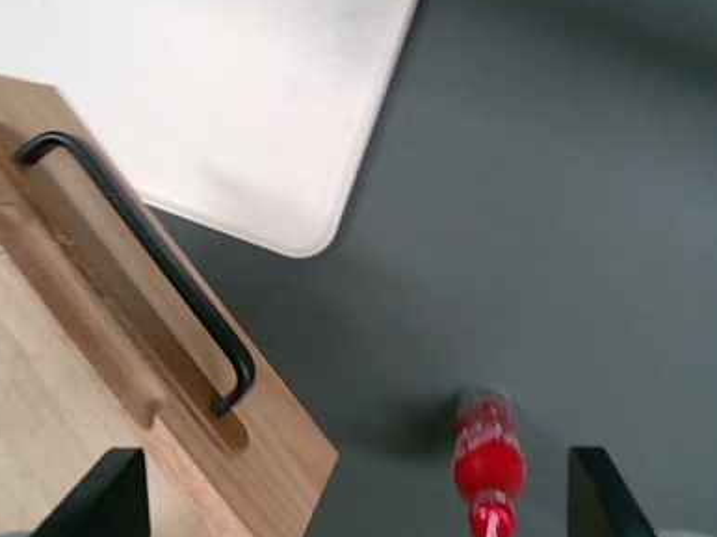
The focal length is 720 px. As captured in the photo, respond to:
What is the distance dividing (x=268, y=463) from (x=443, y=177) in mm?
300

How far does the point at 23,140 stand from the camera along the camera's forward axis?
0.364 metres

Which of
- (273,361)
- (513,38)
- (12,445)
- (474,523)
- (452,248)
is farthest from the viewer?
(273,361)

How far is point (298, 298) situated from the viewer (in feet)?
2.098

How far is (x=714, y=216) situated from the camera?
57.7 cm

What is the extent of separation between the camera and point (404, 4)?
1.899 ft

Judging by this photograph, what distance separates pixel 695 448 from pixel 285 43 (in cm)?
49.6

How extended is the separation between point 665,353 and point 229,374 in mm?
388

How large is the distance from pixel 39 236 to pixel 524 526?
0.500 metres

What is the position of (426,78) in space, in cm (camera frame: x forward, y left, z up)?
(58.9, -5.7, 15.9)

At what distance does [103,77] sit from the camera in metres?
0.627

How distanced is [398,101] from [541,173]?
0.135 m

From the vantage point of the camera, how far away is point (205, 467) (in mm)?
338

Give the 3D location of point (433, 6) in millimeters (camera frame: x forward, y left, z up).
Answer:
(578, -62, 218)

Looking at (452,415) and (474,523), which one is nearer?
(474,523)

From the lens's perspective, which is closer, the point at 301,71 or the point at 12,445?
the point at 12,445

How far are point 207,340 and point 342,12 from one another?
1.059ft

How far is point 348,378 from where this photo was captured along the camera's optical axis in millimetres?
646

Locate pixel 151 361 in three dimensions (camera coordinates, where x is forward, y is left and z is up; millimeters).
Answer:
(346, 97, -43)

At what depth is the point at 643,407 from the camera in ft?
2.015

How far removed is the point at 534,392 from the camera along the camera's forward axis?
62.5 centimetres

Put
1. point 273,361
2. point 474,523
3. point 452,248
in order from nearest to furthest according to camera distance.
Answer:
point 474,523 → point 452,248 → point 273,361

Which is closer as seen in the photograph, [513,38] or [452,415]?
[513,38]
